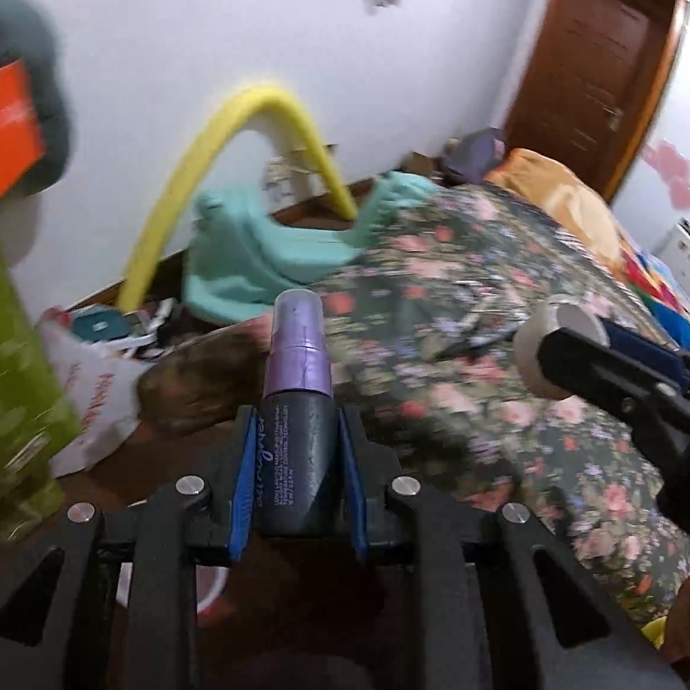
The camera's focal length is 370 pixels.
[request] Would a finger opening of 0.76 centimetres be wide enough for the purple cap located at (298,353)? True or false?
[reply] False
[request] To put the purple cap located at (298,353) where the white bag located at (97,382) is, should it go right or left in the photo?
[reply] Left
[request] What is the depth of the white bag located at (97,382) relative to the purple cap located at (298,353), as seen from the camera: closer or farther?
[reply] Farther
